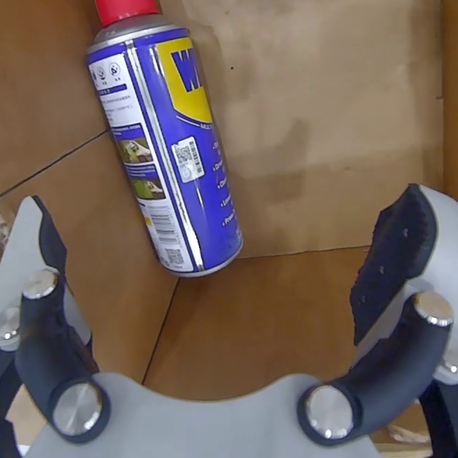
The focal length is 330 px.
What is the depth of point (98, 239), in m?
0.186
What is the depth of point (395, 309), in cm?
7.5
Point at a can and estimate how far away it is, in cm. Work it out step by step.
Location: (164, 146)
Opposite edges: (111, 133), (210, 106)
Size in the image = √((210 - 111)² + (133 - 106)²) = 103 px
Physical size ≈ 6.3 cm
Distance = focal length × physical size / size in the image = 330 × 6.3 / 103 = 20.2 cm
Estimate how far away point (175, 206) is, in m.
0.208
